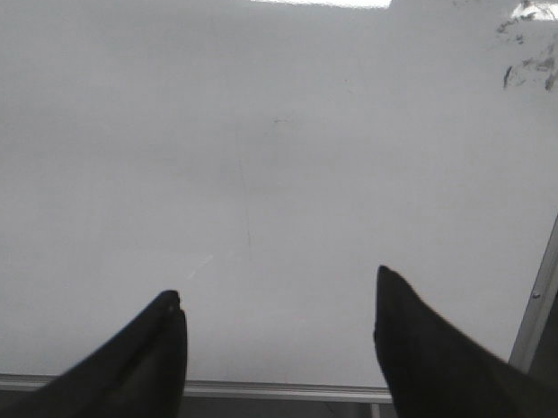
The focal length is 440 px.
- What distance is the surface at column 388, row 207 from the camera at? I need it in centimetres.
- 34.6 centimetres
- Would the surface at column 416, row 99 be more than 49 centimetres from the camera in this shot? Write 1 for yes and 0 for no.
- 0
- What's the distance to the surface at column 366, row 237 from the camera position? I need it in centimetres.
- 35.7 centimetres
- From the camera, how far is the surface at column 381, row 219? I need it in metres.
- 0.351 metres
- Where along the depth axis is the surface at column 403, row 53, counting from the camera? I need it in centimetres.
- 30.1 centimetres
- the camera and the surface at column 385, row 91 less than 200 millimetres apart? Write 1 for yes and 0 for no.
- 0
